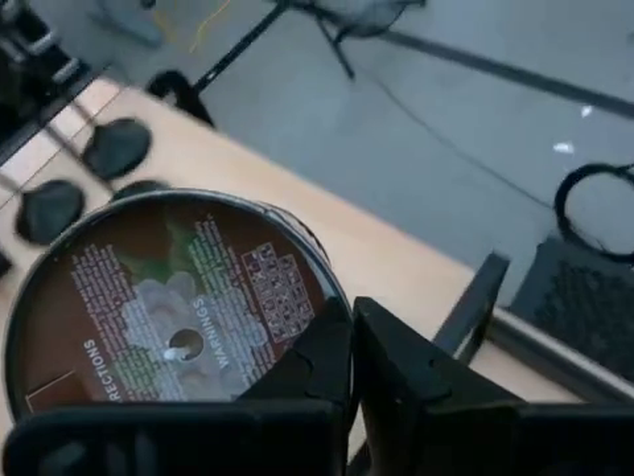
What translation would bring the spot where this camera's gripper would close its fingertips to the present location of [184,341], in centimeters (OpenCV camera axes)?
(-4.3, 0.8, 0.3)

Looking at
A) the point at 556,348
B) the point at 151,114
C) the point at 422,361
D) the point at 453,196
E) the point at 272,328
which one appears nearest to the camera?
the point at 422,361

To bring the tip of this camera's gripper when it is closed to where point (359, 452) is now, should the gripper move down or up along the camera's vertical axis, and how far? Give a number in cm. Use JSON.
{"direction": "down", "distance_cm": 10.1}

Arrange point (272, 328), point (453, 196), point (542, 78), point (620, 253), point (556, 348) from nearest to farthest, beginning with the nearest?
point (272, 328) → point (556, 348) → point (620, 253) → point (453, 196) → point (542, 78)

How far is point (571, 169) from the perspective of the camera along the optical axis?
130.1cm

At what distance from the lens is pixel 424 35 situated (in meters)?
1.712

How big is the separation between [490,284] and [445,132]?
1.320 metres

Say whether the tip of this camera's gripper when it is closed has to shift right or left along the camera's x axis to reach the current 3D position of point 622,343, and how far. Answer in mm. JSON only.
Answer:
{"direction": "right", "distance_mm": 423}

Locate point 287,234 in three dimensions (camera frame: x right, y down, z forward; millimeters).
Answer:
(-8, -1, 108)

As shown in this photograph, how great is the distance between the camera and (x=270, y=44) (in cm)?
189.9

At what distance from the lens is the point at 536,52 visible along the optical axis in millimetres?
1545

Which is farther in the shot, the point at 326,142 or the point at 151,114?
the point at 326,142

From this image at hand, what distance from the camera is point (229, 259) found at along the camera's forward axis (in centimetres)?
11.0

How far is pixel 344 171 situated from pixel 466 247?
0.489 m

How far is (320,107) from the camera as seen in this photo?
1.647 m

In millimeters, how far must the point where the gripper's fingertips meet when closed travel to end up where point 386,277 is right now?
175

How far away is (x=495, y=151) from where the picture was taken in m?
1.390

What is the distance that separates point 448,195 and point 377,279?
3.779 feet

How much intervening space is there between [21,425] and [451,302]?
254 millimetres

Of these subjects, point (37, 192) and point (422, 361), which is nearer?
point (422, 361)

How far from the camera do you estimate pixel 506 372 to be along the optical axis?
1.221 feet

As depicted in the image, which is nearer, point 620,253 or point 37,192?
point 37,192

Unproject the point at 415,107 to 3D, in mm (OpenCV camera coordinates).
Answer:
(354, -469, 1548)

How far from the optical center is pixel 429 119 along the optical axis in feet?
4.952

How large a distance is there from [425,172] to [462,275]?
1.200 meters

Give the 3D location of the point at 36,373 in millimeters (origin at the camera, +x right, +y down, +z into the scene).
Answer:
(-76, 37, 112)

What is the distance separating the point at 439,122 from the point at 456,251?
1.632 feet
